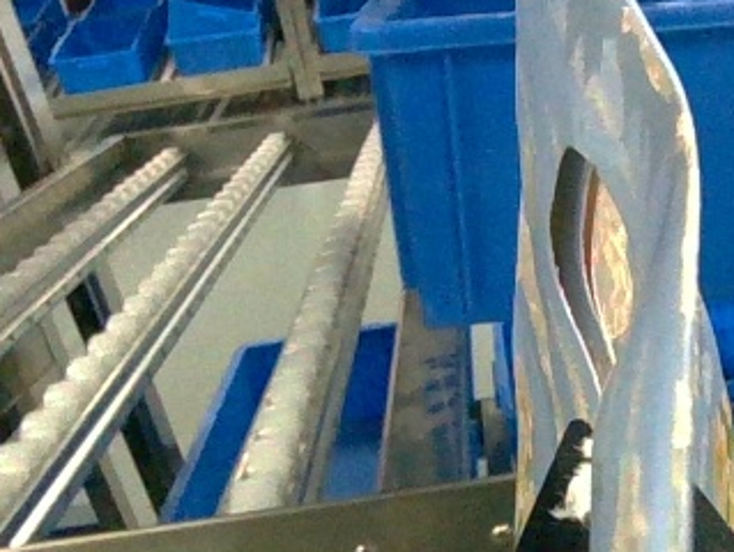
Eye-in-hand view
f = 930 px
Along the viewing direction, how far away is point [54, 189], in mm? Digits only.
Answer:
1130
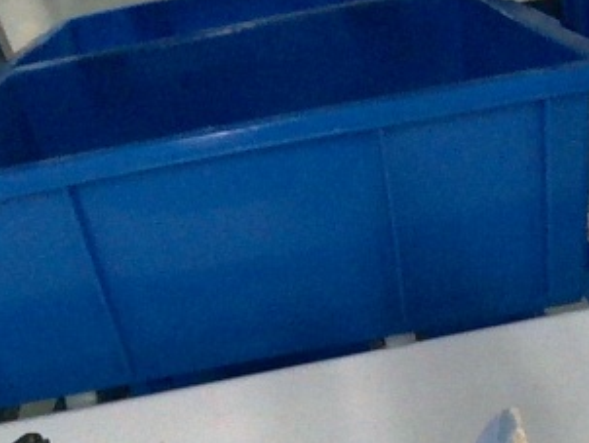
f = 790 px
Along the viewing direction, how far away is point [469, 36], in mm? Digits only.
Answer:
728
